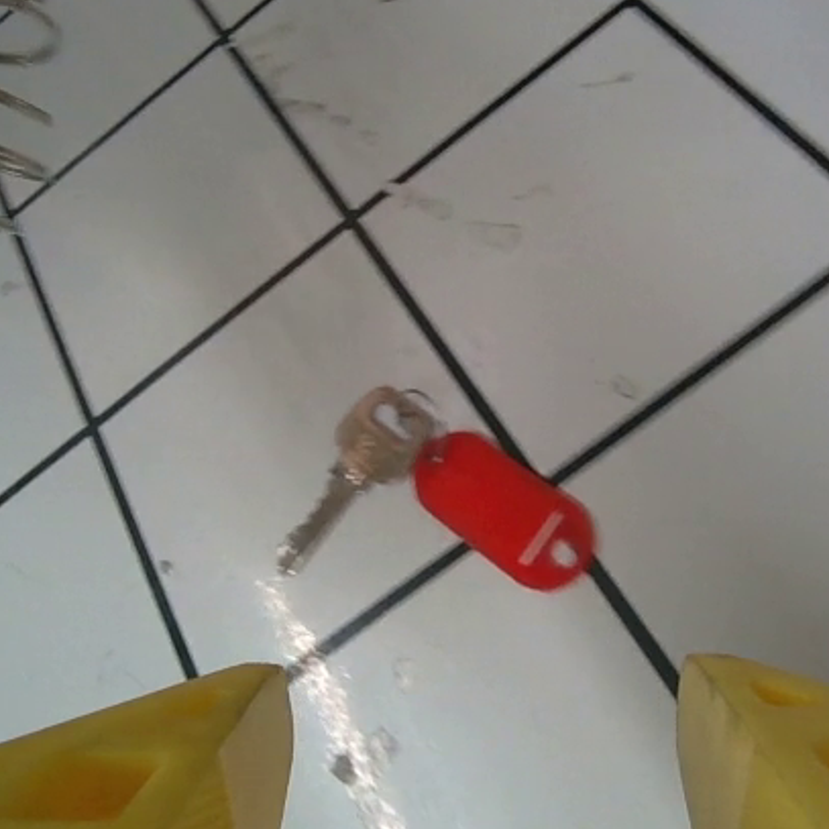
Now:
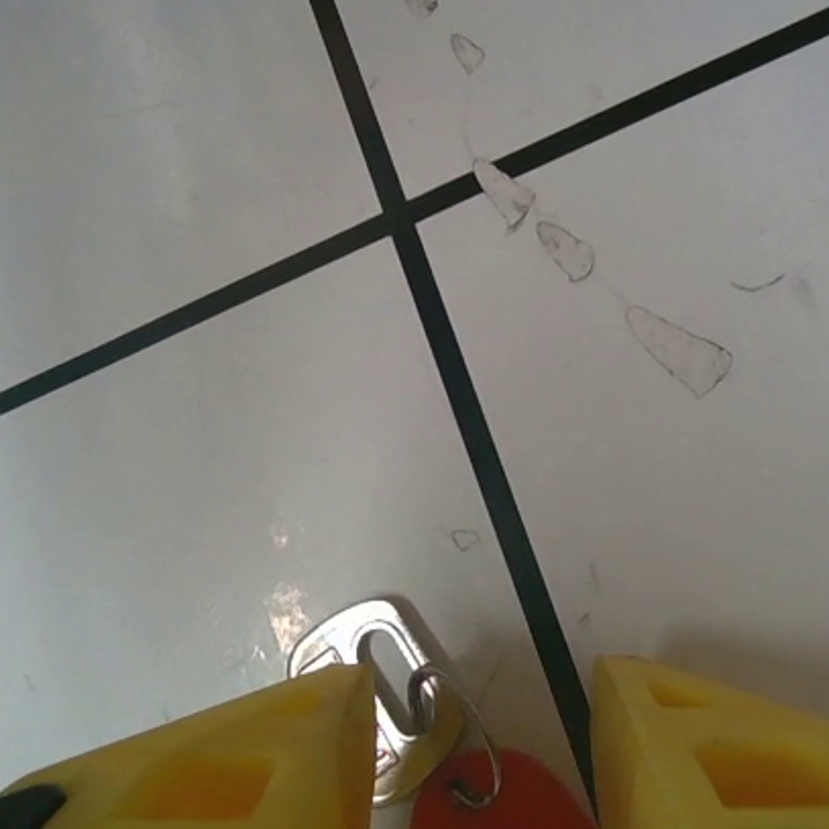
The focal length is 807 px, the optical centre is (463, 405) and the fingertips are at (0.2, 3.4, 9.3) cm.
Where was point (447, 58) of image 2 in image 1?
[360, 142]
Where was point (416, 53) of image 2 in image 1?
[344, 144]
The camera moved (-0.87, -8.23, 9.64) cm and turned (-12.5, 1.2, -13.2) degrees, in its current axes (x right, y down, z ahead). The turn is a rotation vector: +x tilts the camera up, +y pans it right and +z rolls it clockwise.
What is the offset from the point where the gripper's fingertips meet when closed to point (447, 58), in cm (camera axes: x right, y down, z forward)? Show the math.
In image 1: (360, 142)
Lens distortion: small
Without the rotation = (360, 142) rotated by (12.5, -1.2, 13.2) degrees = (422, -92)
Shift in y = -92 - 58 = -150 px
Pixels from centre = -92 - 405 = -497 px
Depth = (focal length * move down - pixels from centre * move ahead) / shift = (807 * (-8.23) - (-497) * 9.64) / (-150) = (-6641.61 - (-4791.08)) / (-150) = -1850.53 / (-150) = 12.3 cm
Right of the camera = (x - centre x) * depth / focal length = (447 - 463) * 12.3 / 807 = -0.2 cm
Down from the camera = (y - centre y) * depth / focal length = (58 - 405) * 12.3 / 807 = -5.3 cm
Offset = (right, down, depth) - fingertips = (-0.2, -5.3, 12.3) - (0.2, 3.4, 9.3) = (-0.4, -8.7, 3.0) cm
Between the fingers? no
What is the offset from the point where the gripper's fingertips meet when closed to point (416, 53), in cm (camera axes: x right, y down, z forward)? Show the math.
In image 1: (344, 144)
Lens distortion: small
Without the rotation = (344, 144) rotated by (12.5, -1.2, 13.2) degrees = (405, -94)
Shift in y = -94 - 53 = -147 px
Pixels from centre = -94 - 405 = -499 px
Depth = (focal length * move down - pixels from centre * move ahead) / shift = (807 * (-8.23) - (-499) * 9.64) / (-147) = (-6641.61 - (-4810.36)) / (-147) = -1831.25 / (-147) = 12.5 cm
Right of the camera = (x - centre x) * depth / focal length = (416 - 463) * 12.5 / 807 = -0.7 cm
Down from the camera = (y - centre y) * depth / focal length = (53 - 405) * 12.5 / 807 = -5.5 cm
Offset = (right, down, depth) - fingertips = (-0.7, -5.5, 12.5) - (0.2, 3.4, 9.3) = (-0.9, -8.9, 3.2) cm
Between the fingers? no
